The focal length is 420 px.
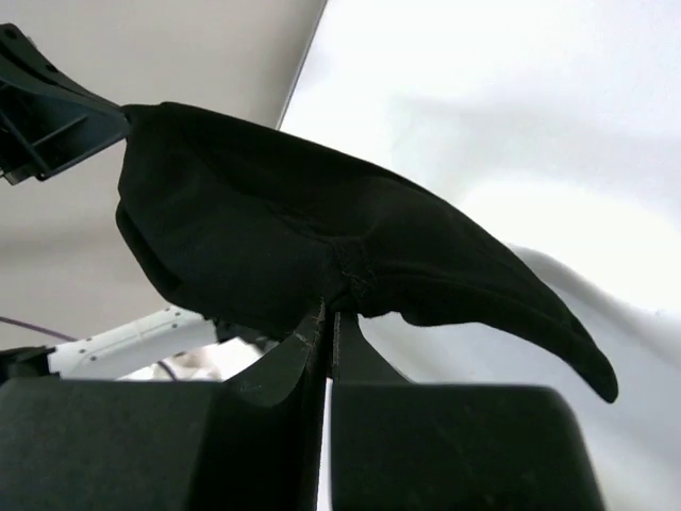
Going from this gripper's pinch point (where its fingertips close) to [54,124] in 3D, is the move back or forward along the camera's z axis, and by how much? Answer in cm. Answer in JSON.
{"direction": "forward", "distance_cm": 14.5}

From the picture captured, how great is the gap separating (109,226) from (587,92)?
30.09 inches

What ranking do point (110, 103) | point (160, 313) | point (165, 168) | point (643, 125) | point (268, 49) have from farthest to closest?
1. point (268, 49)
2. point (160, 313)
3. point (643, 125)
4. point (110, 103)
5. point (165, 168)

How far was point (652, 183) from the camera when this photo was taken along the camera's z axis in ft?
1.22

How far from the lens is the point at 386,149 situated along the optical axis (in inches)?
23.59

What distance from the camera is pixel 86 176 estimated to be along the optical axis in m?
0.70

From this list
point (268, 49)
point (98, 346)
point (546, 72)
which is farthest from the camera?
point (268, 49)

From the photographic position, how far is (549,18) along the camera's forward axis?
18.08 inches

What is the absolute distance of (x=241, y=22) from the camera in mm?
759

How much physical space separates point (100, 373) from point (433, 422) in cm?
59.6

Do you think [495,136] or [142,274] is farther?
[142,274]

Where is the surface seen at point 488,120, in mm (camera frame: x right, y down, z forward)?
(165, -156, 494)

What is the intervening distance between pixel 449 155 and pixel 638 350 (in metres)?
0.29

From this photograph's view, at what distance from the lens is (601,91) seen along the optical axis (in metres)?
0.41

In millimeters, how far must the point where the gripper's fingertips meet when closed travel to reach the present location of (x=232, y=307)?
71

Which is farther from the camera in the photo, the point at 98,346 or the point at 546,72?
the point at 98,346

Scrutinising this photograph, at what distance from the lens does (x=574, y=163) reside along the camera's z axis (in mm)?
421

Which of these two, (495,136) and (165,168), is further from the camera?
(495,136)

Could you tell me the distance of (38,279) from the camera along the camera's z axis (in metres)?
0.71

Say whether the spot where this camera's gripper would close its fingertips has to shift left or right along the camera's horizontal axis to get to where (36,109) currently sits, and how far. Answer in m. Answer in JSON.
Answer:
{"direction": "left", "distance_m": 0.214}

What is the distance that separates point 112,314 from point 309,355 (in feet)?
2.85

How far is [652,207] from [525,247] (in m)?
0.12

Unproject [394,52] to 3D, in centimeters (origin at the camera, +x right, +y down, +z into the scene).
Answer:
(6.5, -29.6, 61.5)

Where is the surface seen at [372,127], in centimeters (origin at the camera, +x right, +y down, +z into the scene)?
(3.4, -18.7, 62.5)

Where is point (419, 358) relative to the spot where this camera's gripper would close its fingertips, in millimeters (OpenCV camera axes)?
(92, 111, 365)

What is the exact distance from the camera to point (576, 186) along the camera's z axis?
417 millimetres

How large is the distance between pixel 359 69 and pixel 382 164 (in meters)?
0.18
